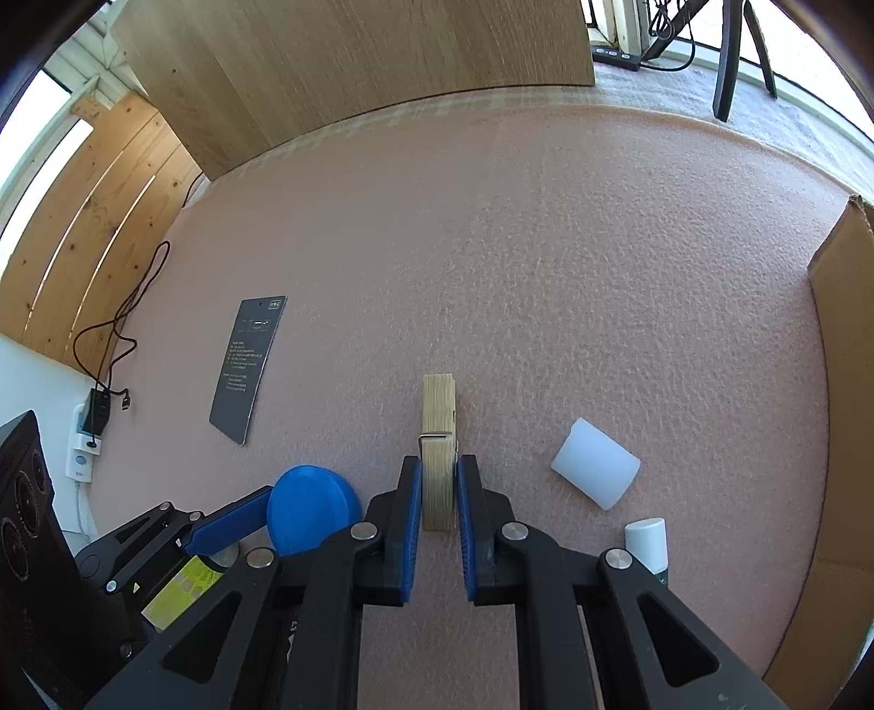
For the small white-capped tube, the stationary target, which direction must the wooden clothespin be moved horizontally in the image?
[A] left [B] right
Answer:
B
To get to the wooden clothespin, must the white cylinder move right or left in the picture?
[A] left [B] right
Answer:
A
